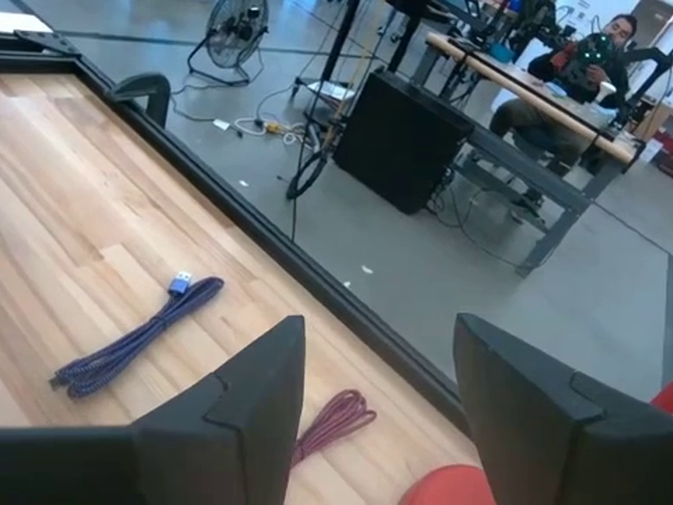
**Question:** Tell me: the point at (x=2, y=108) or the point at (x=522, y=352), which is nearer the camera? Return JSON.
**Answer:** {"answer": "point at (x=522, y=352)"}

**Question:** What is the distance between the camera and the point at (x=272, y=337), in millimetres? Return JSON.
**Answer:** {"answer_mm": 89}

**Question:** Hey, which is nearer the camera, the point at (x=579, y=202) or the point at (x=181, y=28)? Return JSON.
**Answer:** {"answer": "point at (x=579, y=202)"}

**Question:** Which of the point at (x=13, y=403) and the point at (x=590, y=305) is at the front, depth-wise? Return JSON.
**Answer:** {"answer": "point at (x=13, y=403)"}

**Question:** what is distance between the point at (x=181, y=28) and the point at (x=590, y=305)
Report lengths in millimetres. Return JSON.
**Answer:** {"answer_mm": 3539}

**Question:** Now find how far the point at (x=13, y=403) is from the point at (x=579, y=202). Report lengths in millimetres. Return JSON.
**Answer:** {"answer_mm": 2603}

